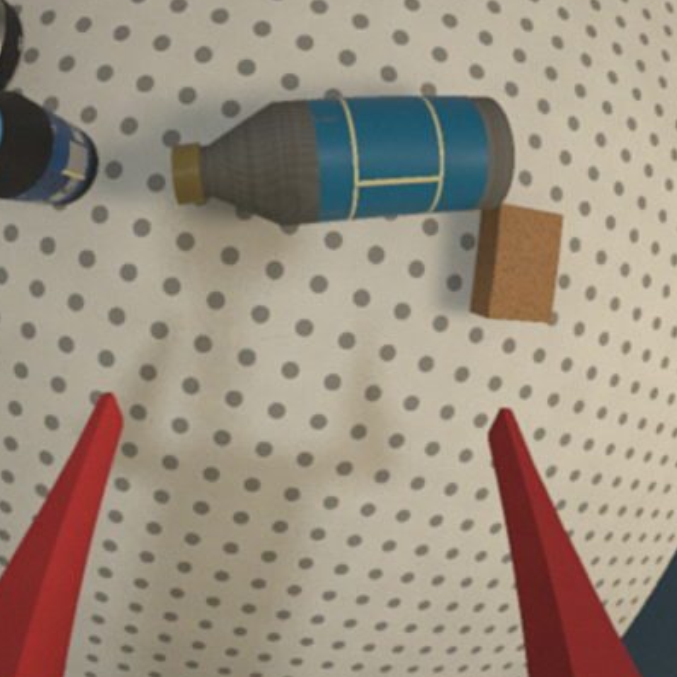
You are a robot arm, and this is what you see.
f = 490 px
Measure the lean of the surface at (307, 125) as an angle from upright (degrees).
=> 65 degrees
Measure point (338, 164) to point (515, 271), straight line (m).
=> 0.13 m
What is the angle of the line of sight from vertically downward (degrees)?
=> 16 degrees
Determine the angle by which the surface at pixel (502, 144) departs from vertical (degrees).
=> 90 degrees
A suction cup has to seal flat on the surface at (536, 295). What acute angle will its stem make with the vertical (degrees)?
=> 0 degrees
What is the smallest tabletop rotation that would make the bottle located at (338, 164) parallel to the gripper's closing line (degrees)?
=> 8 degrees
